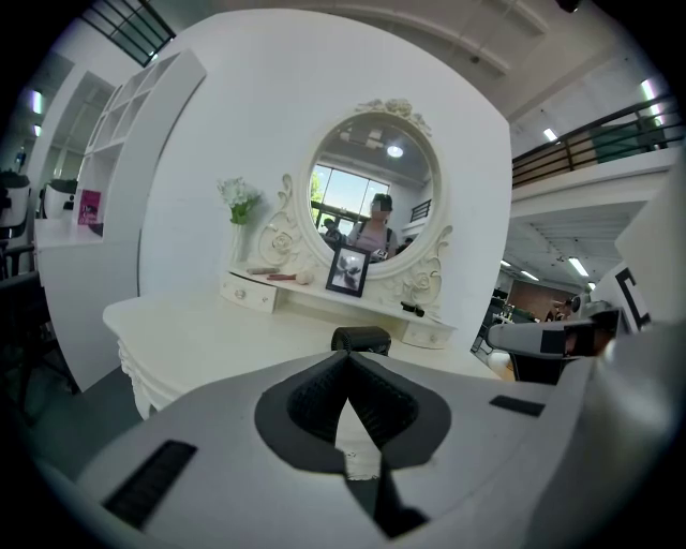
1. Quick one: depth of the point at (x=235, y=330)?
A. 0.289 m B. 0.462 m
A. 0.289 m
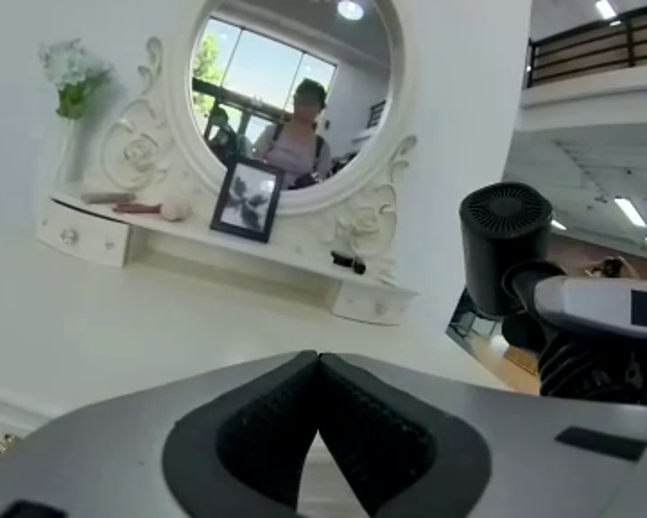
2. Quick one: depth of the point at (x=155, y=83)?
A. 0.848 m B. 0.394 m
B. 0.394 m
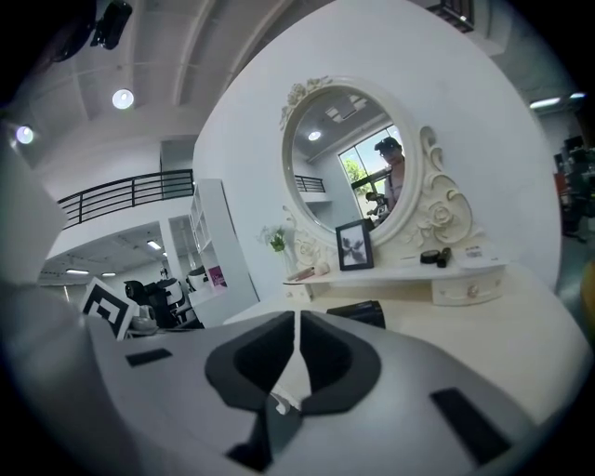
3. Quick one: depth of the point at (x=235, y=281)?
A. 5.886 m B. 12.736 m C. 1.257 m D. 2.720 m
C. 1.257 m
